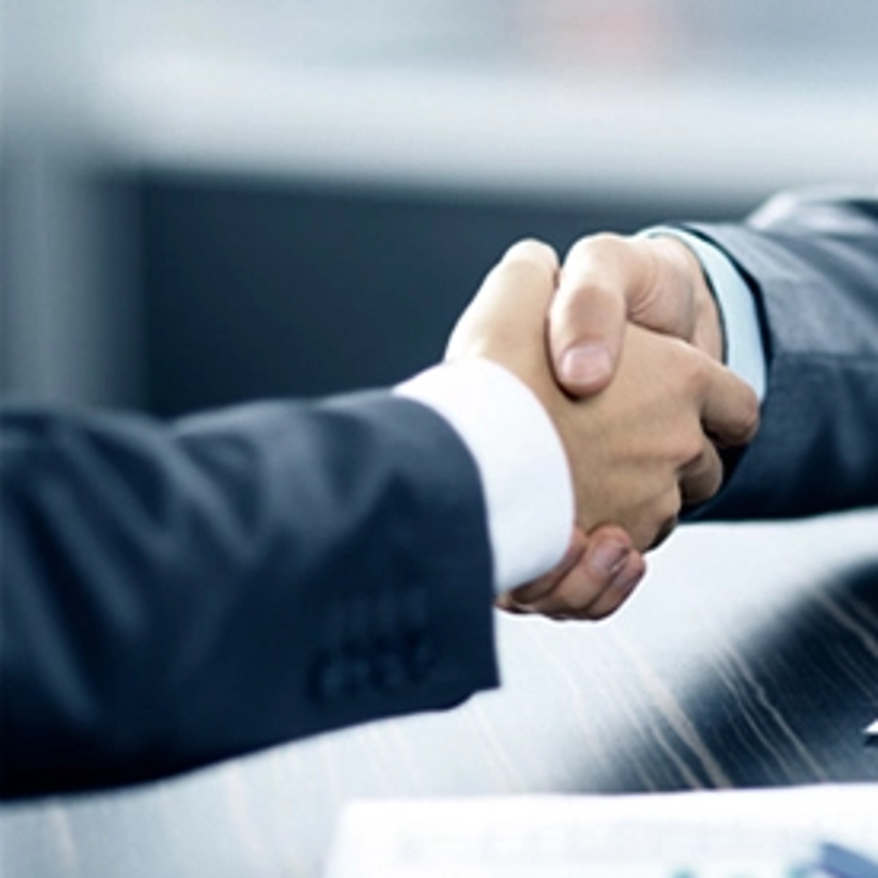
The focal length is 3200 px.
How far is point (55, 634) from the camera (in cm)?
106.5
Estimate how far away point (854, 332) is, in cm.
151.0
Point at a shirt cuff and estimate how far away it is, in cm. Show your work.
Position in the image: (507, 462)
Edges: (462, 361), (551, 567)
Apparent size = √((551 − 462)² + (567 − 361)²) = 224 px
True size ≈ 8.5 cm
Depth = focal length × true size / apparent size = 3200 × 8.5 / 224 = 121.4 cm
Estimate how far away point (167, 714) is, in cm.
108.0
